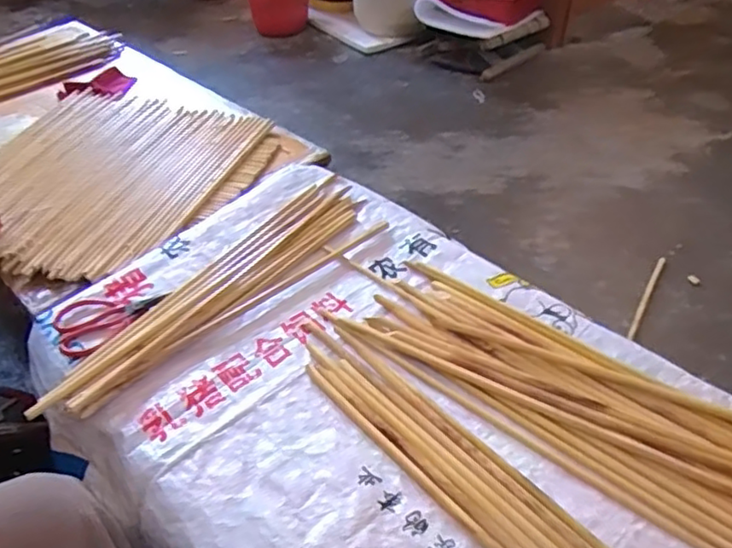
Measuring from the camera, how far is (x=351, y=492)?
55.2 centimetres

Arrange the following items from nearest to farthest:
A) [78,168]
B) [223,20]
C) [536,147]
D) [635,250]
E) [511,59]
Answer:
[78,168] < [635,250] < [536,147] < [511,59] < [223,20]

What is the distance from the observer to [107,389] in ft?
2.005

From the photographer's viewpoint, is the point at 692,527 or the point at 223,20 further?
the point at 223,20

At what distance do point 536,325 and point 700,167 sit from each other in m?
0.891

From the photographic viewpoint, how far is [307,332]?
69.0cm

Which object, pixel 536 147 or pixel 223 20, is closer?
pixel 536 147

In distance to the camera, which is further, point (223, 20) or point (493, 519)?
point (223, 20)

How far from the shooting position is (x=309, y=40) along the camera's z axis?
1.848m

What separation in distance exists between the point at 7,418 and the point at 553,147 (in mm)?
1210

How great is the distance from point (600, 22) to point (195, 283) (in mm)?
1520

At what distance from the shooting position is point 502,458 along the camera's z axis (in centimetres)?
57.7

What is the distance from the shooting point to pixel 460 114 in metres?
1.532

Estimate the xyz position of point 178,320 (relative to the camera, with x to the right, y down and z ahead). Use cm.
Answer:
(-20.9, 5.2, 68.2)

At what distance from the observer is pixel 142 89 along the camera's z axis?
1198mm

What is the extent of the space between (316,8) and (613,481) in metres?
1.687

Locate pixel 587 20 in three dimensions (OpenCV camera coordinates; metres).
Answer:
(0.593, -0.687, 1.768)

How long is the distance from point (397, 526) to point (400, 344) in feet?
0.637

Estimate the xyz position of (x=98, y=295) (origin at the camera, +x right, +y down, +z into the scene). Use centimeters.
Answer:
(-32.1, 2.6, 72.6)

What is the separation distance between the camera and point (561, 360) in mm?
643

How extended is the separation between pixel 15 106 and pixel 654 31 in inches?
64.14

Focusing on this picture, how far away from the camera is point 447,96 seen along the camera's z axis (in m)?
1.598

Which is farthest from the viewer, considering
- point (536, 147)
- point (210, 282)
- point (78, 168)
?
point (536, 147)
